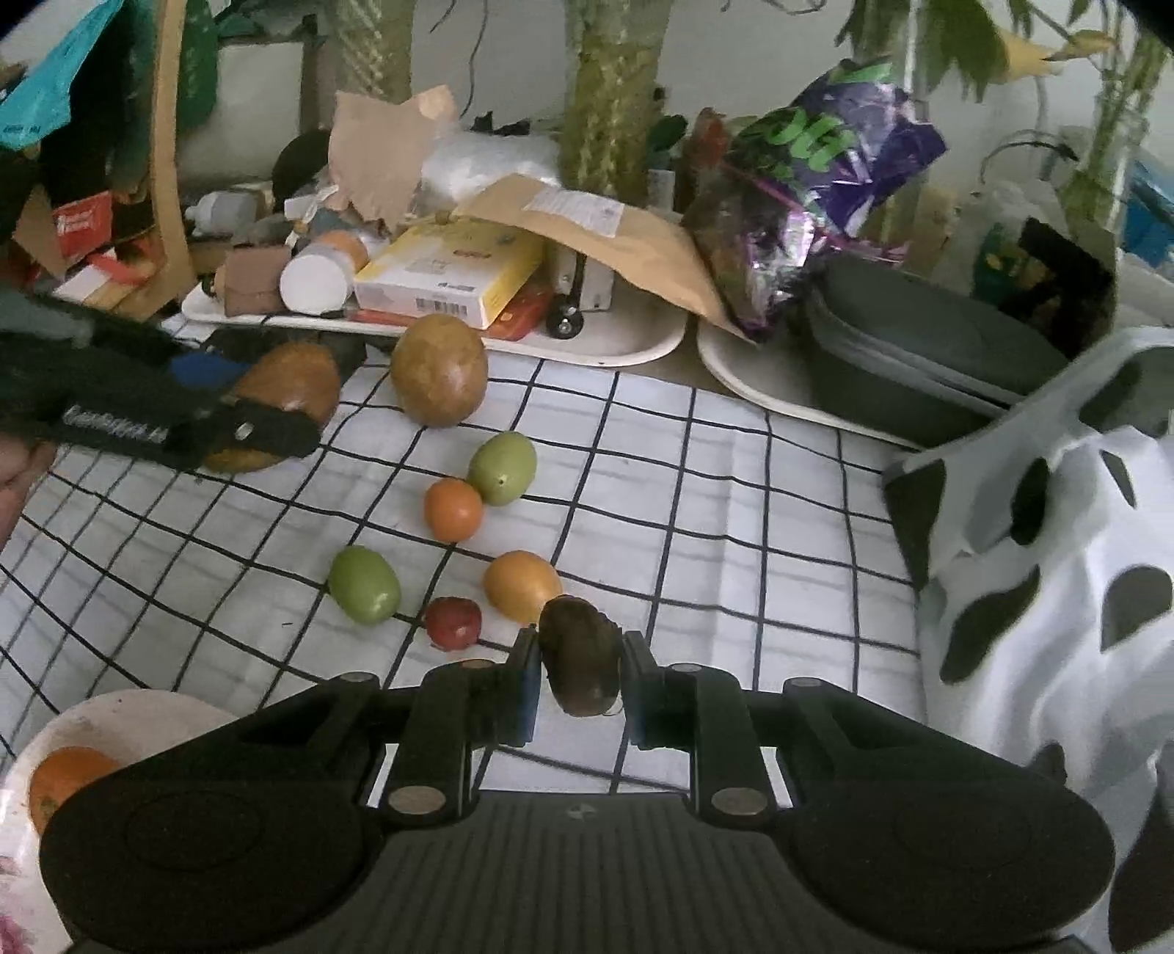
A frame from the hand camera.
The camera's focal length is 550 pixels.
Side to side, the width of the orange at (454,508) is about 1.0 inches.
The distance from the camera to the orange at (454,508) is 9.2 inches.
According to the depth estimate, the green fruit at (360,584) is 8.0 inches from the camera.
